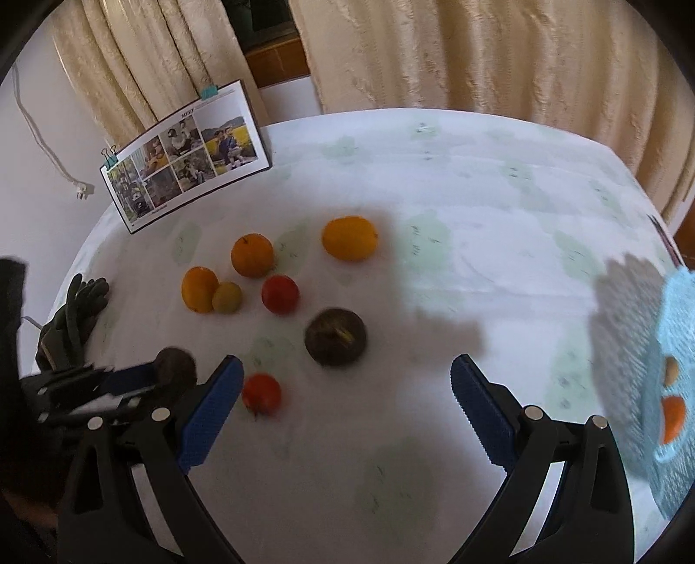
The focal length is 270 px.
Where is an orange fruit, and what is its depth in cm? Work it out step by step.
Pixel: (252, 253)
Opposite edges: (252, 233), (252, 277)
Size in the image = 277 - 233 = 44 px
Actual size ≈ 3.8 cm
Distance from the camera = focal length · actual size / size in the image = 270 · 3.8 / 44 = 23.3 cm
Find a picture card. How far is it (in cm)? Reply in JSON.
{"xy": [206, 145], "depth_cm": 30.7}
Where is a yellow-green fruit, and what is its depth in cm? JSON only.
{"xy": [228, 296], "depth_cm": 20.4}
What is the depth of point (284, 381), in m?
0.173
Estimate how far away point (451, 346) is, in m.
0.162
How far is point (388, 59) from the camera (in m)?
0.390
